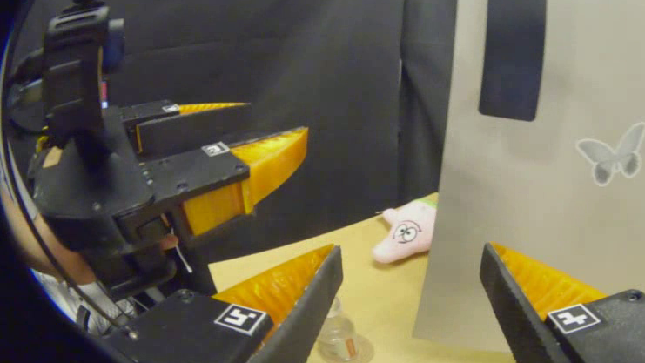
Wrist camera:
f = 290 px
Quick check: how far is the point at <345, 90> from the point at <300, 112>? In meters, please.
Roughly 0.171 m in a straight line.
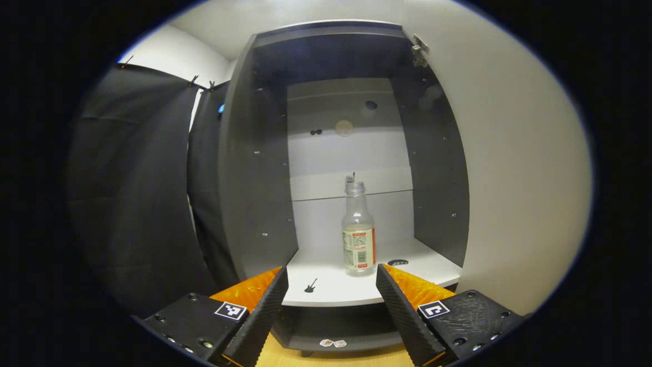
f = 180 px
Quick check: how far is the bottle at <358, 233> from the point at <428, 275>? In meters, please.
Roughly 0.162 m in a straight line.
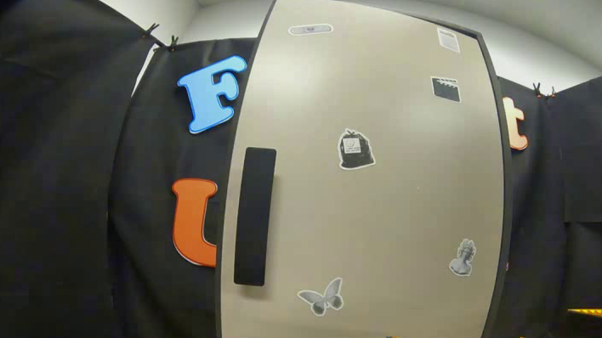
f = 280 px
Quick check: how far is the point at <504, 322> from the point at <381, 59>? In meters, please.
Roughly 1.010 m in a straight line.
